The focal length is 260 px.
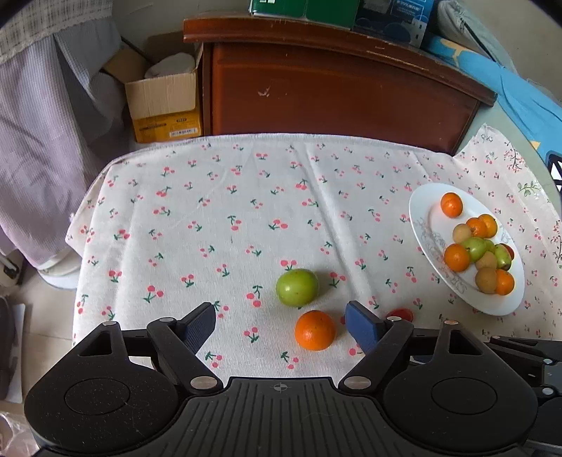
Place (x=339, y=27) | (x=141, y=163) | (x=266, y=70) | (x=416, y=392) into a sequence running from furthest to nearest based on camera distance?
1. (x=141, y=163)
2. (x=266, y=70)
3. (x=339, y=27)
4. (x=416, y=392)

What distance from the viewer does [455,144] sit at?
15.42 inches

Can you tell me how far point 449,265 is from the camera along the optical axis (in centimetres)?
23.2

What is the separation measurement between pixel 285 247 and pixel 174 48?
61.9cm

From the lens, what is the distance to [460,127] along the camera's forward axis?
36.1 centimetres

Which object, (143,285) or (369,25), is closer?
(143,285)

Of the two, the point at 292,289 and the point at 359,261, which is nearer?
the point at 292,289

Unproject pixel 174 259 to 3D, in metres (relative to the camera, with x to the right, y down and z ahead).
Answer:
(-0.092, 0.014, 0.211)

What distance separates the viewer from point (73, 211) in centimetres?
36.6

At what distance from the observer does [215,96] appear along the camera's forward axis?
0.905 feet

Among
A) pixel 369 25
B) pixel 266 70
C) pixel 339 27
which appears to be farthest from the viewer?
pixel 369 25

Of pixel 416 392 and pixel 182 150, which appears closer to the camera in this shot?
pixel 416 392

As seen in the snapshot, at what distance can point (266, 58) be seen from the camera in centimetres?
24.4

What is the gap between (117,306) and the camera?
0.175 meters

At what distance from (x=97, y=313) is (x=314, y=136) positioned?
331mm

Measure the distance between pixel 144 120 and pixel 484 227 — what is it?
0.554 m

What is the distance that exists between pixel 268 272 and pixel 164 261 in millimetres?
91

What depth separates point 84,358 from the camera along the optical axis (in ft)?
0.196

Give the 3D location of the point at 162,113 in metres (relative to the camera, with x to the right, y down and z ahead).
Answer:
(-0.205, -0.222, 0.376)

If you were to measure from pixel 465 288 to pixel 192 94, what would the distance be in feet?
1.546

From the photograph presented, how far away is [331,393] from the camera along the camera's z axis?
2.16 inches

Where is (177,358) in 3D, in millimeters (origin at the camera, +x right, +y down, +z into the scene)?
(-32, 36, 70)

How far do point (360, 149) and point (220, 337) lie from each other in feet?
1.029
